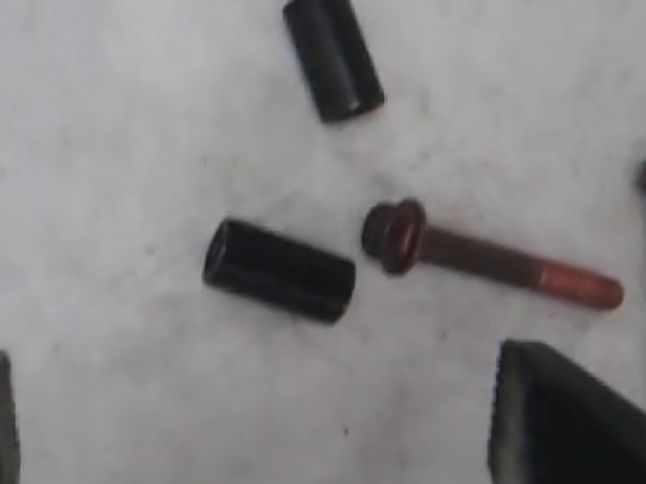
Question: Estimate the real-world distance between the point at 603,179 and the point at 226,43. A rough figure will do.
Answer: Looks like 5 inches.

Question: please estimate depth for the point at 38,279
A rough figure will do.
Answer: Looks like 8 inches.

Question: Depth estimate for the point at 603,179, please. A rough figure will do.
Answer: 10 inches from the camera.

Question: Say the depth of the point at 352,242. A rough figure will do.
Answer: The depth is 9 inches.

Question: Could you tell me how far apart the point at 38,279 and the point at 147,453 really are? A rough figure will do.
Answer: I'd say 2 inches.

Question: Looking at this photo, is the point at 624,143 or the point at 147,453 farther from where the picture was taken?
Answer: Farther: the point at 624,143

Question: What's the depth to the point at 443,326? A rough figure will do.
Answer: Estimated at 9 inches.

Question: How much distance separates the camera from the point at 226,43? A rough figure will do.
Answer: 9 inches.

